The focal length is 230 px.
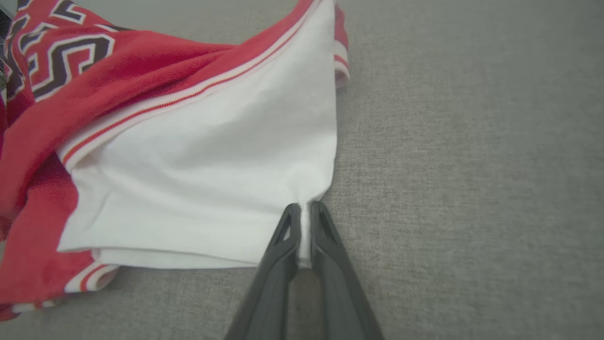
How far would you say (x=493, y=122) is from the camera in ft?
0.326

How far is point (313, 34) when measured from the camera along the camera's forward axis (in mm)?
88

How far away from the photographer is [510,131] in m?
0.095

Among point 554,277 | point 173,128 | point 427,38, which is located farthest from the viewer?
point 427,38

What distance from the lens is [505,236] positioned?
0.079 meters

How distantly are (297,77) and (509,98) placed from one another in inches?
3.84

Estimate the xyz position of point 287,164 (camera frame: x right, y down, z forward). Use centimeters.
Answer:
(-0.7, -1.1, 10.3)

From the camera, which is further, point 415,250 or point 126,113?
point 126,113

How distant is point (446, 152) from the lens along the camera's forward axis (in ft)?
0.323

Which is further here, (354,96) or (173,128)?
(354,96)

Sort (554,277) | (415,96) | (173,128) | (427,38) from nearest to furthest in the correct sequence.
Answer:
(554,277)
(173,128)
(415,96)
(427,38)

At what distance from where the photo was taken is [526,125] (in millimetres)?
95

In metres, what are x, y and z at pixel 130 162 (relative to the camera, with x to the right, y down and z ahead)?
(-0.076, -0.011, 0.102)

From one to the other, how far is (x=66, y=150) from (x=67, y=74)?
4.9 cm

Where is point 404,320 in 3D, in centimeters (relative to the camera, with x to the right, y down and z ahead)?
(3.4, 4.4, 7.7)

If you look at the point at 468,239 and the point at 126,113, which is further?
the point at 126,113

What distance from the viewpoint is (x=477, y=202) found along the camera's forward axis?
86 millimetres

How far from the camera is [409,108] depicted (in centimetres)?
11.5

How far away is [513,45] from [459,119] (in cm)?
6.3

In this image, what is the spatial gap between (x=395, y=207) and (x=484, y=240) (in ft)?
0.103

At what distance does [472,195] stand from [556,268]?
33 millimetres

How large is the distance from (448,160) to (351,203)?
0.044 metres

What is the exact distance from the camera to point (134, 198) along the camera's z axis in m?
0.104
